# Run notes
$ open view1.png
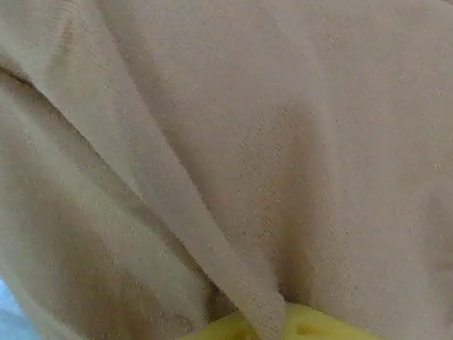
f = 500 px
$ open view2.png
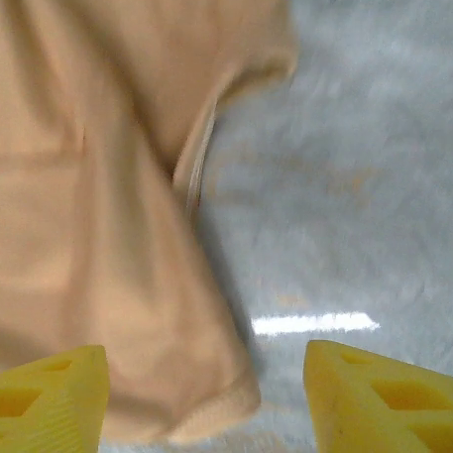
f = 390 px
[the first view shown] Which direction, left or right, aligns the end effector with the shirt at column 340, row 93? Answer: right
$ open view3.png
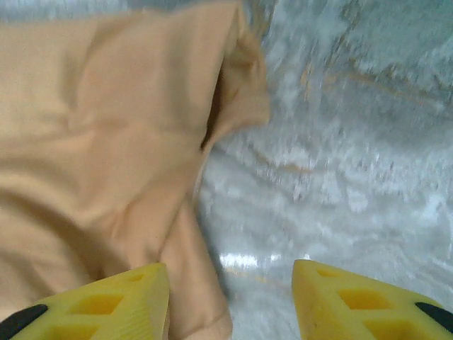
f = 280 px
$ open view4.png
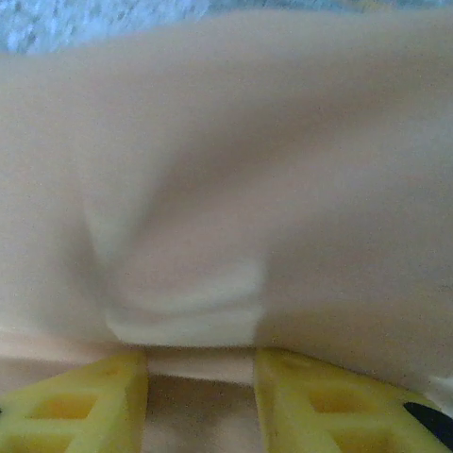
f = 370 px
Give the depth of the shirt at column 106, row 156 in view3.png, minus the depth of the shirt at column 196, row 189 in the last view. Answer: 45 mm
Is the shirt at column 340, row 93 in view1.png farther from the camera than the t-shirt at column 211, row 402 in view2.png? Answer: no
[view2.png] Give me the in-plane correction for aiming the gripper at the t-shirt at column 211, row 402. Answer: right 3 mm, down 58 mm
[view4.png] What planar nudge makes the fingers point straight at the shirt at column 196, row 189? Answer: left 1 mm, up 43 mm
